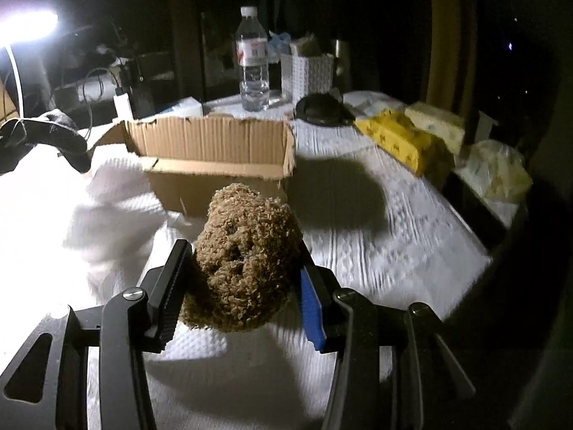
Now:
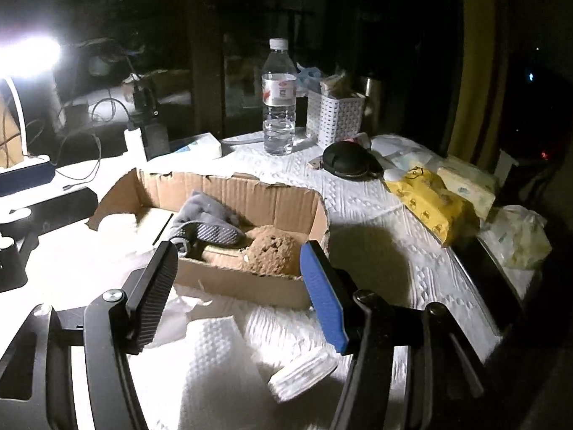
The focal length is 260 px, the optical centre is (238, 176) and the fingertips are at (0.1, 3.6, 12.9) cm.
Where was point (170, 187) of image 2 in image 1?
[155, 134]
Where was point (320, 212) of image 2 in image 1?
[290, 141]
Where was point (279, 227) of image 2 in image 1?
[255, 160]
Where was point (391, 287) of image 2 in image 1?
[367, 207]
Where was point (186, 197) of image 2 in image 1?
[169, 140]
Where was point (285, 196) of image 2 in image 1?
[257, 130]
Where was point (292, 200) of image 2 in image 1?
[264, 133]
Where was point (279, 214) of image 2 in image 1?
[254, 146]
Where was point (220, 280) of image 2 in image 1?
[200, 195]
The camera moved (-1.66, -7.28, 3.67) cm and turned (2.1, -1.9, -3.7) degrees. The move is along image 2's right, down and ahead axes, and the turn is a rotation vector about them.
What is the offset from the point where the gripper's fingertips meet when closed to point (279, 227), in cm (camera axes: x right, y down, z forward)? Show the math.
Same point in image 1: (255, 160)
Lens distortion: small
Without the rotation = (255, 160) rotated by (-2.1, 1.9, 3.7) degrees = (264, 171)
Disparity in y = 171 - 227 = -56 px
Pixels from centre = 171 - 176 = -5 px
Depth = (focal length * move down - pixels from centre * move ahead) / disparity = (260 * (-7.28) - (-5) * 3.67) / (-56) = (-1892.8 - (-18.35)) / (-56) = -1874.45 / (-56) = 33.5 cm
Right of the camera: about 5.4 cm
Down from the camera: about 6.7 cm
From the fingertips = (right, down, depth) - fingertips = (5.4, 6.7, 33.5) - (0.1, 3.6, 12.9) = (5.3, 3.1, 20.6) cm
Between the fingers? no
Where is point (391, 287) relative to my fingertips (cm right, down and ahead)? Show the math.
Same point in image 1: (367, 207)
Lens distortion: too large to triangulate
Depth by eye: about 24.5 cm
Right of the camera: about 18.0 cm
Down from the camera: about 13.1 cm
From the fingertips = (right, down, depth) - fingertips = (18.0, 13.1, 24.5) - (0.1, 3.6, 12.9) = (17.9, 9.5, 11.6) cm
Between the fingers? no
